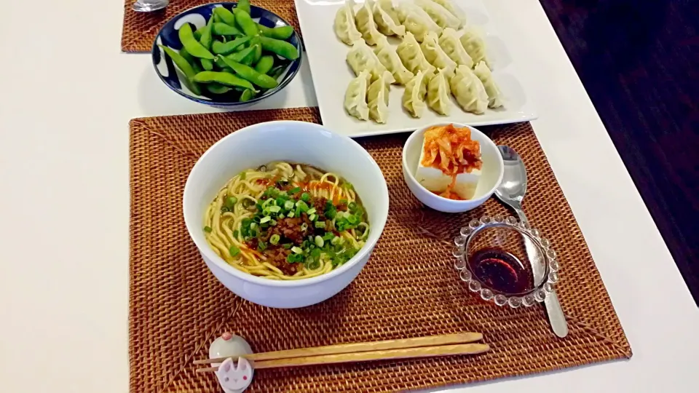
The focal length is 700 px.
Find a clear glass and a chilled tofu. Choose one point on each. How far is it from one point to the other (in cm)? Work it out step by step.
Clear glass: at (505, 261), depth ≈ 56.8 cm
Chilled tofu: at (444, 180), depth ≈ 58.6 cm
Gap across the image ≈ 8.1 cm
Depth gap = 58.6 - 56.8 = 1.8 cm
Distance = √(gap across the image² + depth gap²) = √(8.1² + 1.8²) = 8.3 cm
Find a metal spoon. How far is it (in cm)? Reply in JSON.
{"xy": [514, 201], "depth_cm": 60.7}
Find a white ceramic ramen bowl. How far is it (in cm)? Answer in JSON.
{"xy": [293, 151], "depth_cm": 55.9}
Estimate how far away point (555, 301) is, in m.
0.549
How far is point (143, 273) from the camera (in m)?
0.534
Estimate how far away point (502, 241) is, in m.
0.579
